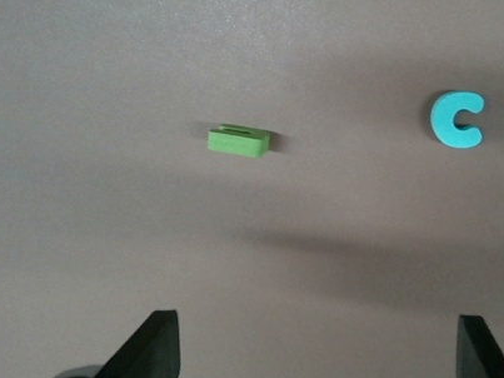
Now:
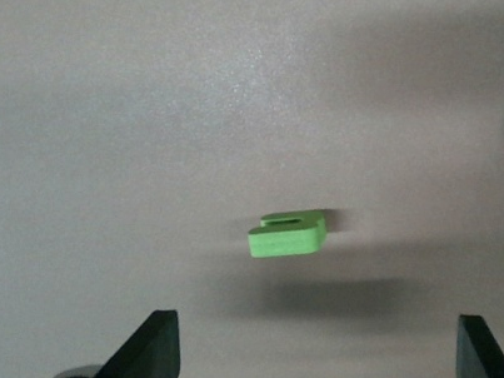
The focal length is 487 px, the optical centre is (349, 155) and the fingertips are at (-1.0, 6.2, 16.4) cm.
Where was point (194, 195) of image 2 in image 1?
[172, 93]
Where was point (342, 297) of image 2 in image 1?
[267, 200]
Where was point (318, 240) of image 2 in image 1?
[261, 150]
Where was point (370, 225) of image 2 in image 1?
[303, 153]
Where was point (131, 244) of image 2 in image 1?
[109, 118]
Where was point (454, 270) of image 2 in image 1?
[357, 202]
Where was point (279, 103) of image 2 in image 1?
[259, 40]
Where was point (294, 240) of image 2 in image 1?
[243, 144]
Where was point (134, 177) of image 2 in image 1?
[126, 64]
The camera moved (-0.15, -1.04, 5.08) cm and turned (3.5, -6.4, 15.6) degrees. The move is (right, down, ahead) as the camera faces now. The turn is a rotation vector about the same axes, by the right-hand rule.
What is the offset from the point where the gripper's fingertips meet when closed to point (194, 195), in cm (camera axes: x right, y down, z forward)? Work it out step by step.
Match in image 1: (172, 93)
Lens distortion: small
Without the rotation = (172, 93) rotated by (-3.5, 6.4, -15.6) degrees = (226, 165)
Disparity in x = 226 - 194 = 32 px
Pixels from centre = 226 - 349 = -123 px
Depth = (focal length * move right - pixels from centre * move ahead) / disparity = (487 * (-0.15) - (-123) * 5.08) / 32 = (-73.05 - (-624.84)) / 32 = 551.79 / 32 = 17.2 cm
Right of the camera = (x - centre x) * depth / focal length = (194 - 349) * 17.2 / 487 = -5.5 cm
Down from the camera = (y - centre y) * depth / focal length = (195 - 155) * 17.2 / 487 = 1.4 cm
From the fingertips = (right, down, depth) - fingertips = (-5.5, 1.4, 17.2) - (-1.0, 6.2, 16.4) = (-4.5, -4.8, 0.8) cm
Is that point where the fingertips would close? no
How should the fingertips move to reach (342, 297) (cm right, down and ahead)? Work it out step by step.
Match in image 1: (267, 200)
Lens distortion: small
Without the rotation = (267, 200) rotated by (-3.5, 6.4, -15.6) degrees = (340, 242)
Disparity in y = 242 - 297 = -55 px
Pixels from centre = 242 - 155 = 87 px
Depth = (focal length * move down - pixels from centre * move ahead) / disparity = (487 * (-1.04) - 87 * 5.08) / (-55) = (-506.48 - 441.96) / (-55) = -948.44 / (-55) = 17.2 cm
Right of the camera = (x - centre x) * depth / focal length = (342 - 349) * 17.2 / 487 = -0.2 cm
Down from the camera = (y - centre y) * depth / focal length = (297 - 155) * 17.2 / 487 = 5.0 cm
From the fingertips = (right, down, depth) - fingertips = (-0.2, 5.0, 17.2) - (-1.0, 6.2, 16.4) = (0.8, -1.2, 0.8) cm
Is that point where the fingertips would close? maybe
